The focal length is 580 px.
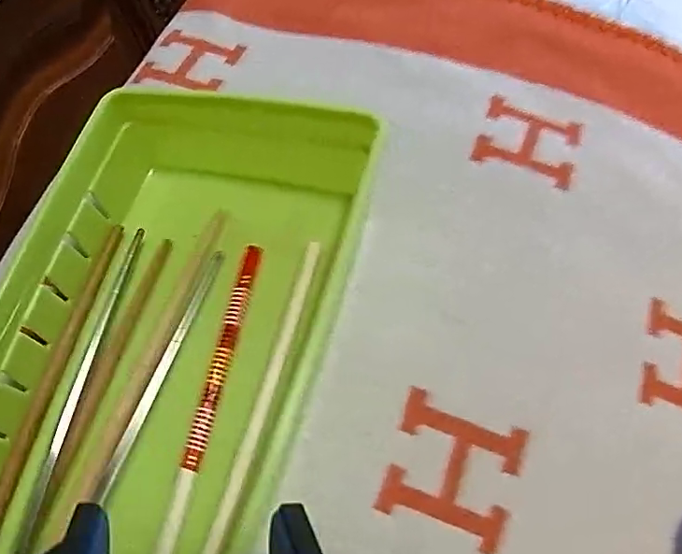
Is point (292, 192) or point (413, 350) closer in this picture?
point (413, 350)

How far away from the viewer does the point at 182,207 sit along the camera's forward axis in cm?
24.1

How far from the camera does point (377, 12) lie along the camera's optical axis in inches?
11.73

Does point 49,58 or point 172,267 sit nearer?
point 172,267

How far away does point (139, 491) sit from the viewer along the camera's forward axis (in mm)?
184

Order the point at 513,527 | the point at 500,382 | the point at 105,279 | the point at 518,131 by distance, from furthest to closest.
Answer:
the point at 518,131 > the point at 105,279 > the point at 500,382 > the point at 513,527

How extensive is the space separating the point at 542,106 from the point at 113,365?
230 mm

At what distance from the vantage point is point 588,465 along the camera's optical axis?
184mm

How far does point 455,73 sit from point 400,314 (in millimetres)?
136

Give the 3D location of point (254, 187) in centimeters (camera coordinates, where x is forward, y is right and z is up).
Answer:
(24.3, -3.6, 3.9)

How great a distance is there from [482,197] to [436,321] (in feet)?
0.20

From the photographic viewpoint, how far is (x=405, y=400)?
199 millimetres

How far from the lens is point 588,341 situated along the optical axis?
0.675 ft

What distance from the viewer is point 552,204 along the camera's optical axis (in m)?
0.23

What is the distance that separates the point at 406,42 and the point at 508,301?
15.1 cm

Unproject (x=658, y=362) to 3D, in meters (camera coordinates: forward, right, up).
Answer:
(0.200, 0.128, -0.027)

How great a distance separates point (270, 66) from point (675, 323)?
224 mm

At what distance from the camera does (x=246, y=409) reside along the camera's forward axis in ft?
0.65

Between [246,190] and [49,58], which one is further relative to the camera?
[49,58]

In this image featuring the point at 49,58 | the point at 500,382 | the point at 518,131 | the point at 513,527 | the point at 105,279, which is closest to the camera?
the point at 513,527

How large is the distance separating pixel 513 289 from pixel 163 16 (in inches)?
15.61

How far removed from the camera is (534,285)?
217 millimetres

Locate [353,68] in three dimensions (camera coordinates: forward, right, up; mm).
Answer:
(278, 11, 105)
